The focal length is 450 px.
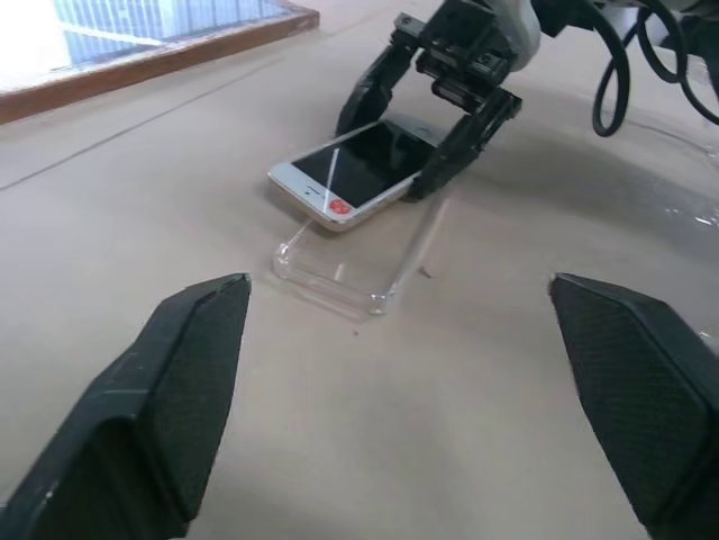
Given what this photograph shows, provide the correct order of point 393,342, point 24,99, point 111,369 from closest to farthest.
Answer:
point 111,369
point 393,342
point 24,99

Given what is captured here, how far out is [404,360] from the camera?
160mm

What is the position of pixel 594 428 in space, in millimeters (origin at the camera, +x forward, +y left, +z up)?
(79, -43, -29)

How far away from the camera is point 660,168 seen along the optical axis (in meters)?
0.30

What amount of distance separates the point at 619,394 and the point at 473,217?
16.8cm

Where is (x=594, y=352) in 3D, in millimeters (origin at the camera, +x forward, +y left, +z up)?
(81, -43, -15)

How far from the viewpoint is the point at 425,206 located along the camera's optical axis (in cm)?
23.5

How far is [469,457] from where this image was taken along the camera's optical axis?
0.13 meters

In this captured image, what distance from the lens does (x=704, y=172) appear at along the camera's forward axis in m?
0.30

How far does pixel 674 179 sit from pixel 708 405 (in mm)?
295

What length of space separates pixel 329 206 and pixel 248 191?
0.143 ft

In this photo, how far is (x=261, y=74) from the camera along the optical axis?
31.6 cm

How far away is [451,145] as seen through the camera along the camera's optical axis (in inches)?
8.81

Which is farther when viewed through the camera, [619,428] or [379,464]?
[379,464]

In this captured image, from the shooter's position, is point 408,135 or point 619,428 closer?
point 619,428

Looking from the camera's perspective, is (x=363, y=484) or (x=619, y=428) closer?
(x=619, y=428)

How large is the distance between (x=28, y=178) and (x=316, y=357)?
0.17 metres

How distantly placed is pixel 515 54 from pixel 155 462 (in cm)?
23.7

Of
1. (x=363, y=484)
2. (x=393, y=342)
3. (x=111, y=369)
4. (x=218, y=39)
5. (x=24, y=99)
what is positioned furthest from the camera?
(x=218, y=39)

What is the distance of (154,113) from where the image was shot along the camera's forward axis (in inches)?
10.18

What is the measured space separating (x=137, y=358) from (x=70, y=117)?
241mm

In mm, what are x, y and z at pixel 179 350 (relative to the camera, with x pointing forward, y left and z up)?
(64, 27, -12)

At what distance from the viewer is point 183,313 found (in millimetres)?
72
